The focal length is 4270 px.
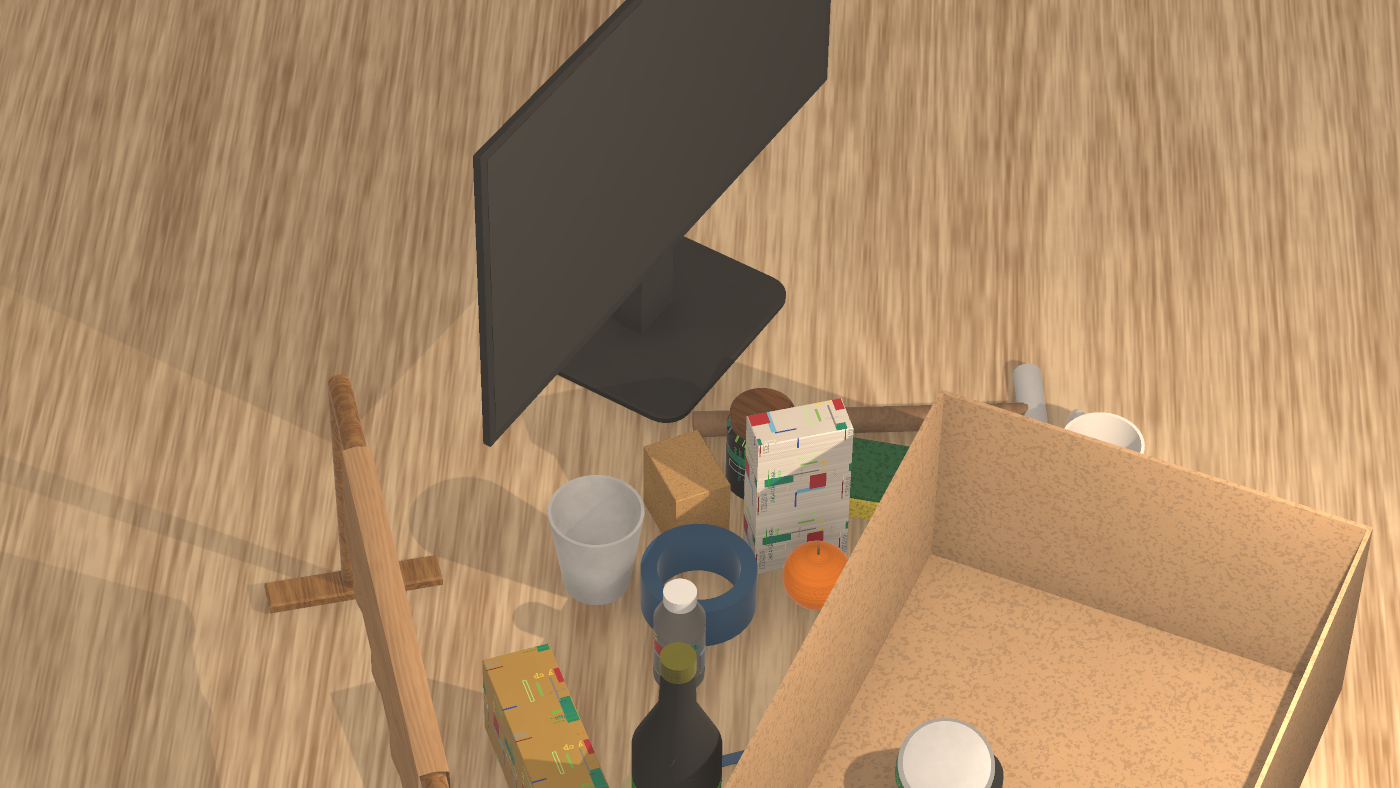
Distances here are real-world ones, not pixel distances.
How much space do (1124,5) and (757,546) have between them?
2.894 ft

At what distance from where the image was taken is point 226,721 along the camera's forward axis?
12.475 feet

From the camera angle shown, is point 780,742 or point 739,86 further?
point 739,86

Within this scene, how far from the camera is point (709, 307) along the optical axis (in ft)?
13.605

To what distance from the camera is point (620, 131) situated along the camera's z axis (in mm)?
3856

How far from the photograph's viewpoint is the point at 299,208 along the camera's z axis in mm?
4248

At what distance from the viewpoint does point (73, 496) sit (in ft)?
13.067

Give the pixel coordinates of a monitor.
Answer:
[630, 203]

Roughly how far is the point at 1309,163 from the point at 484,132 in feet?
2.738

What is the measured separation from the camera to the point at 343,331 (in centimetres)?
413.3

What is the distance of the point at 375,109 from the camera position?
14.261ft

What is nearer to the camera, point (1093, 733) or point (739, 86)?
point (1093, 733)

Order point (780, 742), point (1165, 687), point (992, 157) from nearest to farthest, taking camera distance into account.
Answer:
1. point (780, 742)
2. point (1165, 687)
3. point (992, 157)

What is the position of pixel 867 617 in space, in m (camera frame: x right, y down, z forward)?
(0.148, 0.197, 3.772)

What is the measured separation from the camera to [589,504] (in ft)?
12.790

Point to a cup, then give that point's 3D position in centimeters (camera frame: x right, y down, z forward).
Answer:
(596, 536), at (-9.5, 13.1, 392.3)

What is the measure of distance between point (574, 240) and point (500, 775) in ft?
1.609

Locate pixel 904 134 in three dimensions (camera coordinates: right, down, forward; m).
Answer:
(0.208, -0.263, 4.331)

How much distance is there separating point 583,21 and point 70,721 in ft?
3.387
